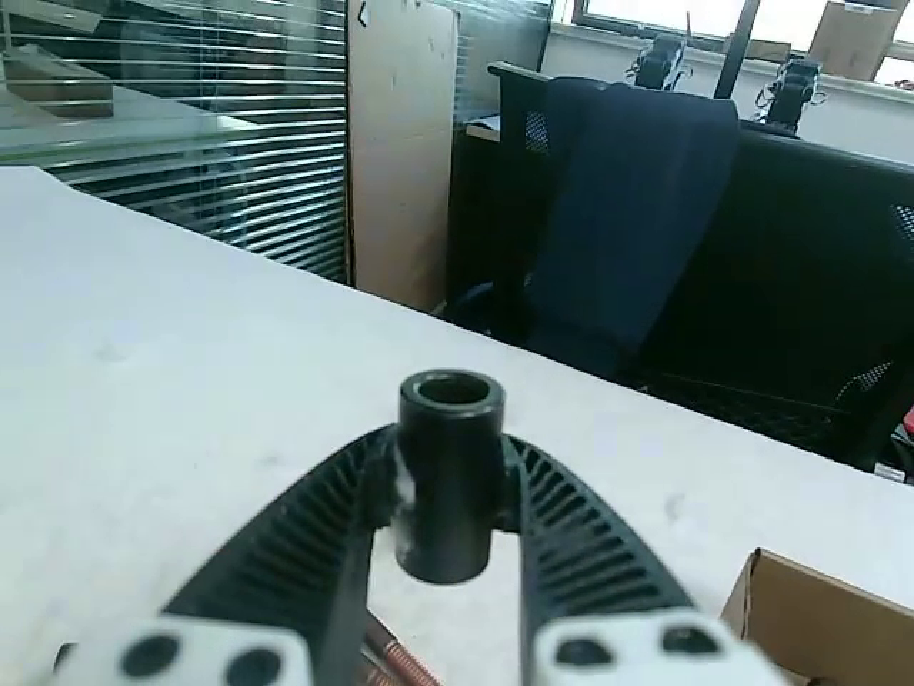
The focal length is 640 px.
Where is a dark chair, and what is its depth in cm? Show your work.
Pixel: (627, 215)
Endpoints: (553, 194), (693, 252)
Size in the image = √((693 − 553)² + (252 − 194)²) = 152 px
Physical size ≈ 14.4 cm
Distance from the camera = focal length × physical size ÷ size in the image = 640 × 14.4 ÷ 152 = 60.6 cm
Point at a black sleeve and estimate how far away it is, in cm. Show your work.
Pixel: (450, 479)
Endpoints: (444, 584), (455, 368)
Size in the image = √((455 − 444)² + (584 − 368)²) = 216 px
Physical size ≈ 4.3 cm
Distance from the camera = focal length × physical size ÷ size in the image = 640 × 4.3 ÷ 216 = 12.7 cm
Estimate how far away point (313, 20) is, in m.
1.374
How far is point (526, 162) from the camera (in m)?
0.686
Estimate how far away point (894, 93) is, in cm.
199.0
